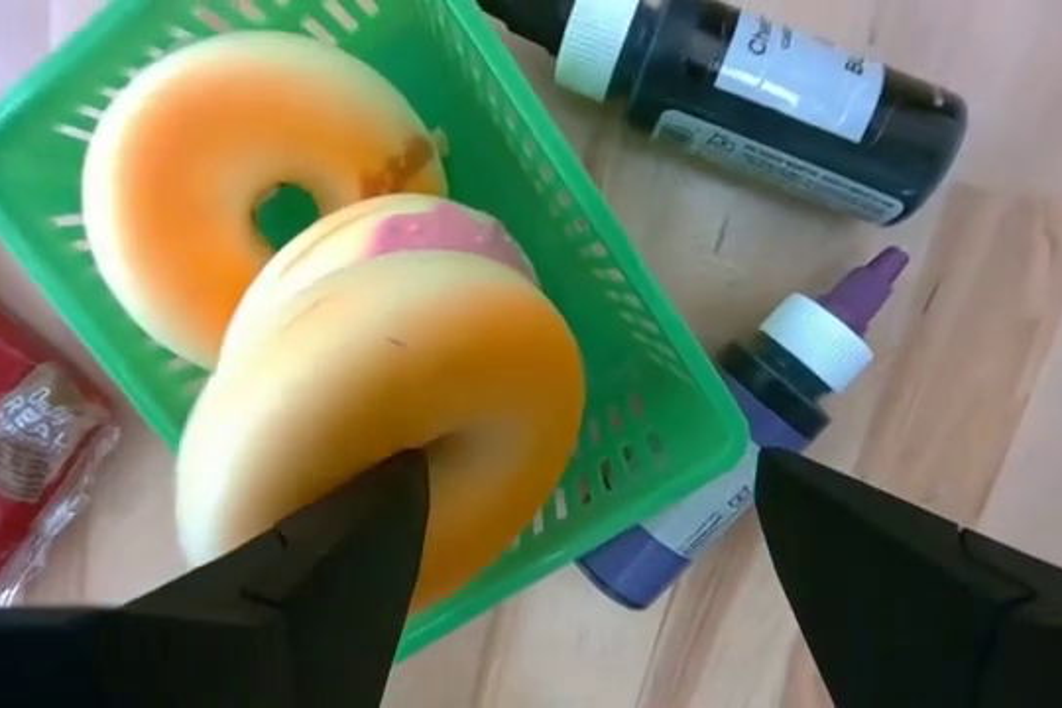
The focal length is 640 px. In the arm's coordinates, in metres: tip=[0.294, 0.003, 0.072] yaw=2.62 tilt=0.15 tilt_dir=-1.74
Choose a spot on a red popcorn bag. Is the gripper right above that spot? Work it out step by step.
Red popcorn bag: pixel (10, 431)
Spot straight below the gripper: (588, 366)
Offset right in the picture ≈ -0.170 m
Offset up in the picture ≈ -0.016 m
Picture right, in the arm's axes = (cos(yaw), sin(yaw)) = (cos(2.62), sin(2.62)) = (-0.867, 0.498)
Picture up, in the arm's axes = (-sin(yaw), cos(yaw)) = (-0.498, -0.867)
Move = offset right × picture right + offset up × picture up = -0.170 × (-0.867, 0.498) + (-0.016) × (-0.498, -0.867) = (0.155, -0.071) m
New position = tip + move = (0.294, 0.003) + (0.155, -0.071) = (0.449, -0.068) m
Length of the move = √(0.155² + (-0.071)²) = 0.170 m
Lined up (within 0.02 m)? 0.170 ≥ 0.02, so no
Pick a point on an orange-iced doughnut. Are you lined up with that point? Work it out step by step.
Orange-iced doughnut: pixel (412, 354)
Spot straight below the gripper: (588, 366)
Offset right in the picture ≈ -0.028 m
Offset up in the picture ≈ 0.023 m
Picture right, in the arm's axes = (cos(yaw), sin(yaw)) = (cos(2.62), sin(2.62)) = (-0.867, 0.498)
Picture up, in the arm's axes = (-sin(yaw), cos(yaw)) = (-0.498, -0.867)
Move = offset right × picture right + offset up × picture up = -0.028 × (-0.867, 0.498) + 0.023 × (-0.498, -0.867) = (0.013, -0.034) m
New position = tip + move = (0.294, 0.003) + (0.013, -0.034) = (0.307, -0.031) m
Length of the move = √(0.013² + (-0.034)²) = 0.036 m
Lined up (within 0.02 m)? 0.036 ≥ 0.02, so no
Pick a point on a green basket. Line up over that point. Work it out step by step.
Green basket: pixel (665, 429)
Spot straight below the gripper: (588, 366)
Offset right in the picture ≈ 0.017 m
Offset up in the picture ≈ -0.004 m
Picture right, in the arm's axes = (cos(yaw), sin(yaw)) = (cos(2.62), sin(2.62)) = (-0.867, 0.498)
Picture up, in the arm's axes = (-sin(yaw), cos(yaw)) = (-0.498, -0.867)
Move = offset right × picture right + offset up × picture up = 0.017 × (-0.867, 0.498) + (-0.004) × (-0.498, -0.867) = (-0.013, 0.012) m
New position = tip + move = (0.294, 0.003) + (-0.013, 0.012) = (0.281, 0.015) m
Length of the move = √((-0.013)² + 0.012²) = 0.018 m
Already lined up (within 0.02 m)? 0.018 < 0.02, so yes
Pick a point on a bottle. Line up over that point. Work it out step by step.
Bottle: pixel (811, 118)
Spot straight below the gripper: (588, 366)
Offset right in the picture ≈ 0.049 m
Offset up in the picture ≈ 0.065 m
Picture right, in the arm's axes = (cos(yaw), sin(yaw)) = (cos(2.62), sin(2.62)) = (-0.867, 0.498)
Picture up, in the arm's axes = (-sin(yaw), cos(yaw)) = (-0.498, -0.867)
Move = offset right × picture right + offset up × picture up = 0.049 × (-0.867, 0.498) + 0.065 × (-0.498, -0.867) = (-0.075, -0.032) m
New position = tip + move = (0.294, 0.003) + (-0.075, -0.032) = (0.219, -0.029) m
Length of the move = √((-0.075)² + (-0.032)²) = 0.082 m
Already lined up (within 0.02 m)? 0.082 ≥ 0.02, so no
